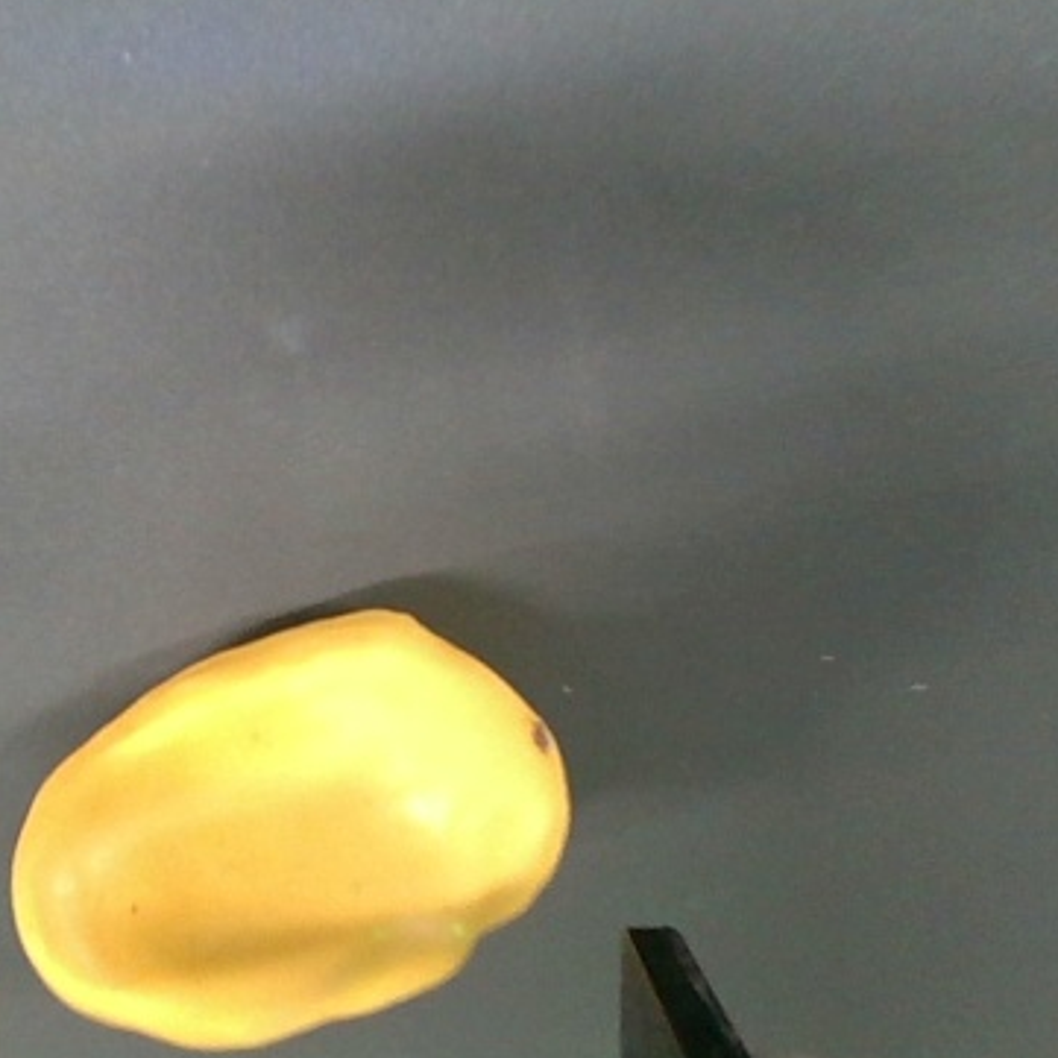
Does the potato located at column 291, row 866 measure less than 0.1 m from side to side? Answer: yes
